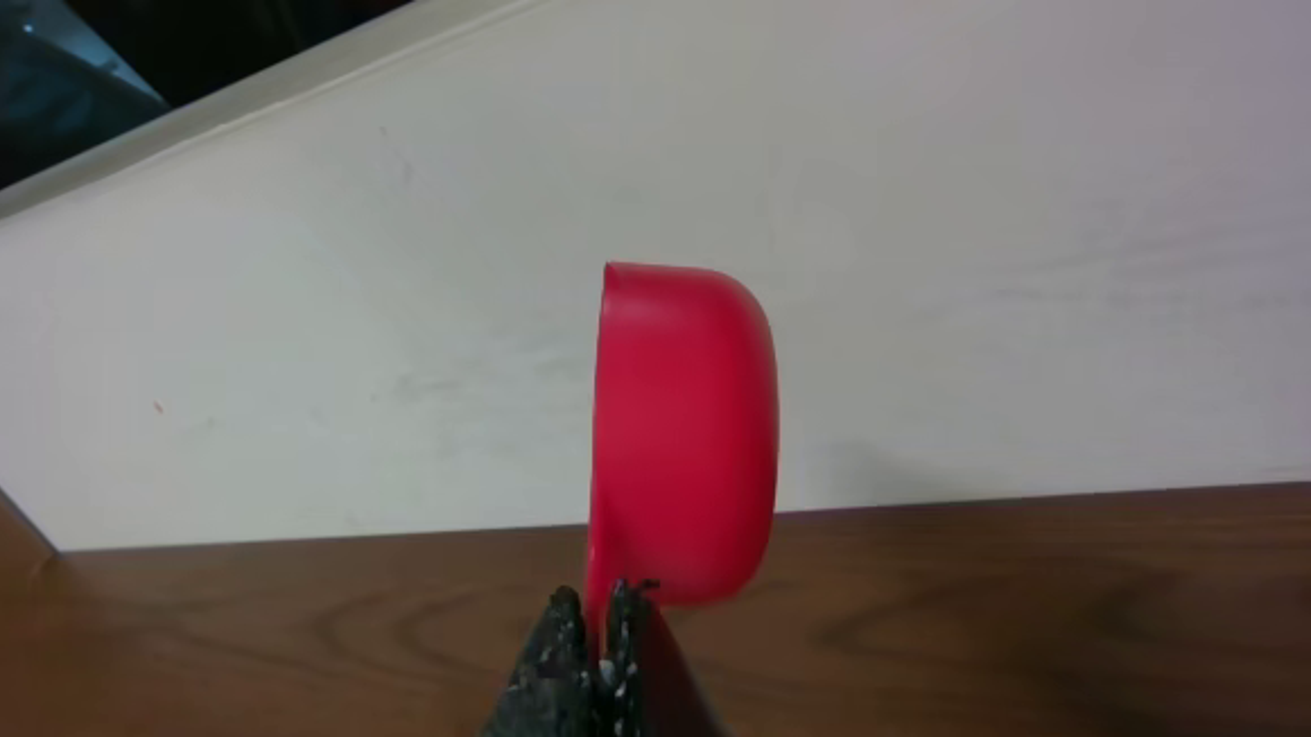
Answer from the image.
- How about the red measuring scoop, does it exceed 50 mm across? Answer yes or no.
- No.
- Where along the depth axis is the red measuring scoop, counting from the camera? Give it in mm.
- About 103 mm.
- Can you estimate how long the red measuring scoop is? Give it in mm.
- About 51 mm.
